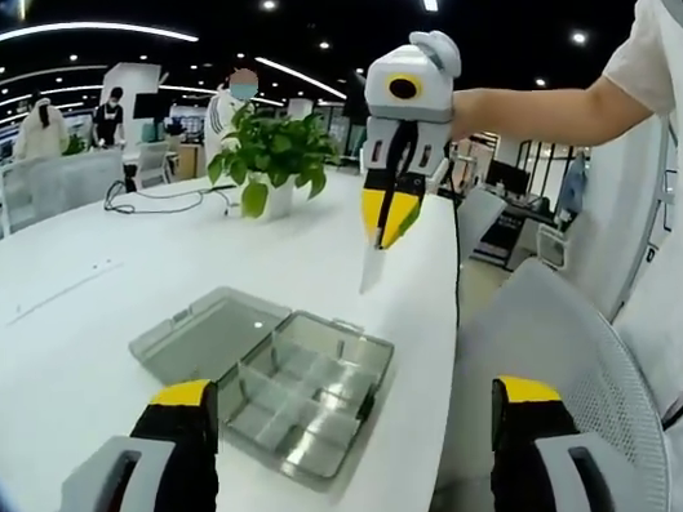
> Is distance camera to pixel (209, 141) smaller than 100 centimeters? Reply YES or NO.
NO.
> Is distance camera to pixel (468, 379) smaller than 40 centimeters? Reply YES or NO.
YES.
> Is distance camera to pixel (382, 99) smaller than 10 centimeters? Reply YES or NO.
NO.
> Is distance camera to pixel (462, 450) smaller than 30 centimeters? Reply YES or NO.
YES.
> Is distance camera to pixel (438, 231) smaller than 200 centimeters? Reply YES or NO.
YES.
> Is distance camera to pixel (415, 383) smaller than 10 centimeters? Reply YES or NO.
NO.
